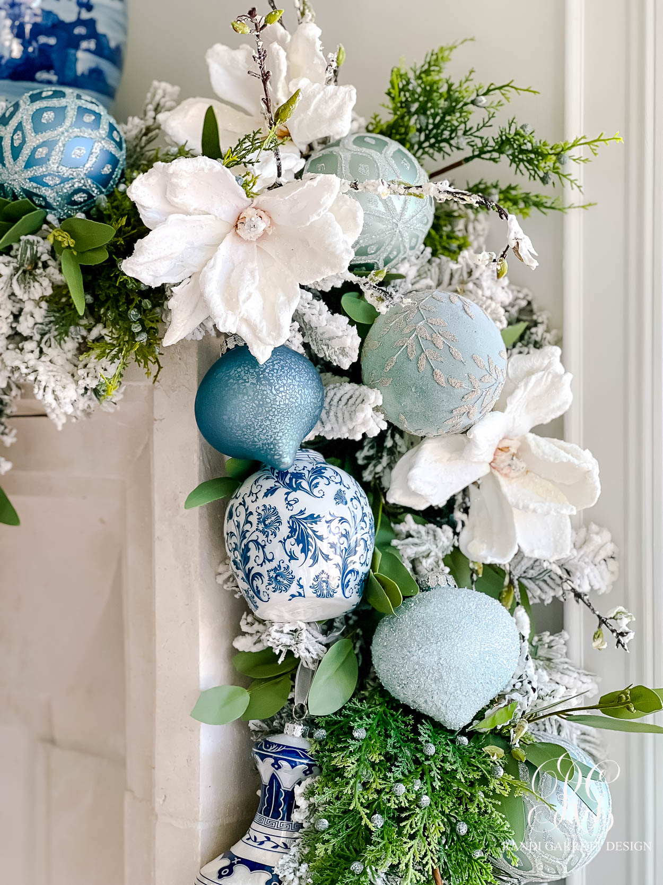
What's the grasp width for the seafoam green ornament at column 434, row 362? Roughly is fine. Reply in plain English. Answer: Measured across, the seafoam green ornament at column 434, row 362 comes to 99 millimetres.
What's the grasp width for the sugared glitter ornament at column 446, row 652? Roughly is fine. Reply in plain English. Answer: Measured across, the sugared glitter ornament at column 446, row 652 comes to 101 millimetres.
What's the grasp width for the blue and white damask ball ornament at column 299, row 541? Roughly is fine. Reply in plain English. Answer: Measured across, the blue and white damask ball ornament at column 299, row 541 comes to 105 millimetres.
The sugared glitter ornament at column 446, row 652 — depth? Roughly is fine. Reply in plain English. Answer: Measured from the camera, the sugared glitter ornament at column 446, row 652 is 667 millimetres away.
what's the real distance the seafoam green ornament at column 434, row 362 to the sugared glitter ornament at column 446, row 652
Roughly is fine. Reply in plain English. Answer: distance from the seafoam green ornament at column 434, row 362 to the sugared glitter ornament at column 446, row 652 is roughly 198 millimetres
